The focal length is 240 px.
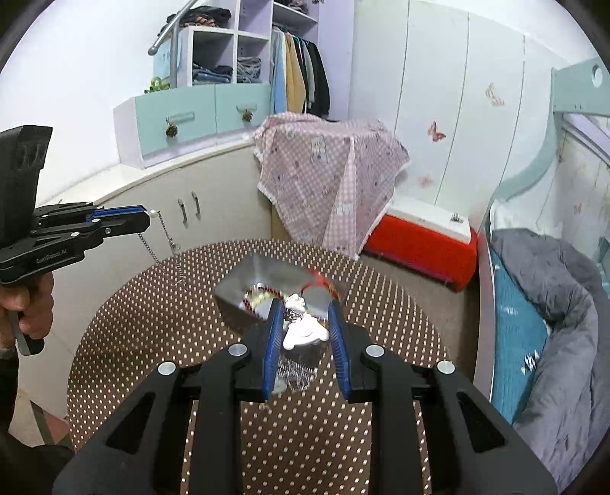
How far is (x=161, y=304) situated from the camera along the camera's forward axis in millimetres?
320

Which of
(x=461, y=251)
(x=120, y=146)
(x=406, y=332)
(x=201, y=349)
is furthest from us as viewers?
(x=461, y=251)

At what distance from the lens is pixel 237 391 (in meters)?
0.060

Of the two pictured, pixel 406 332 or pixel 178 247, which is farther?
pixel 178 247

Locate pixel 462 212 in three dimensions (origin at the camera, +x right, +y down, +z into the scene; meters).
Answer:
(1.080, -0.245, 1.333)

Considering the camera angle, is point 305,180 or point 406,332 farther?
point 305,180

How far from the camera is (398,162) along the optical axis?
4.130 feet

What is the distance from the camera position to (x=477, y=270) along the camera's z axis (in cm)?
127.1

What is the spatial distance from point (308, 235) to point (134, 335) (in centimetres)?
95.3

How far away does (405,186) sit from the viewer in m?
1.492

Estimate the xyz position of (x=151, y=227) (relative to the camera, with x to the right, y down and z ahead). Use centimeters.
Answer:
(-55.7, -7.5, 72.6)

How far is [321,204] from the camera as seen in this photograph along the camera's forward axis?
1.043 m

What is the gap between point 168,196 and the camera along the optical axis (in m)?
0.750

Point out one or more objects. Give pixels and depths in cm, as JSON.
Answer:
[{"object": "white charm", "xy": [305, 333], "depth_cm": 11.4}, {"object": "table", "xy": [134, 328], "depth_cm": 27.5}, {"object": "box", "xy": [236, 289], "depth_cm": 29.4}]

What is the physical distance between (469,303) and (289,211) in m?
1.248

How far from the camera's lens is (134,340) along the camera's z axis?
0.257 m

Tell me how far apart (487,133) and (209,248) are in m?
1.586

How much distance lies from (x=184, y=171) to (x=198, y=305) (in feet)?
2.141
